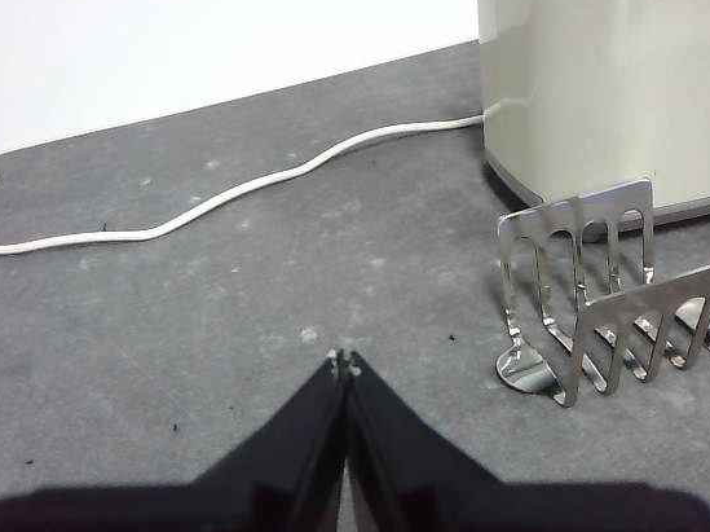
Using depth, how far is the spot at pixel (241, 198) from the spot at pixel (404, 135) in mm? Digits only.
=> 161
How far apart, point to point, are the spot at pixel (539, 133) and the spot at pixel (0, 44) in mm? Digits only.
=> 581
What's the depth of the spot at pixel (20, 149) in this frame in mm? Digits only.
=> 683
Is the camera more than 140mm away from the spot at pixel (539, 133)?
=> yes
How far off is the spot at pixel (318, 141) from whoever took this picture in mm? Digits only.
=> 556
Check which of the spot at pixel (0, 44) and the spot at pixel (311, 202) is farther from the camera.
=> spot at pixel (0, 44)
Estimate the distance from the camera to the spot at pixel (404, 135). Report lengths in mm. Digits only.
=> 534
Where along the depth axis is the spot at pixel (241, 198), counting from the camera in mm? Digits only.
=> 482
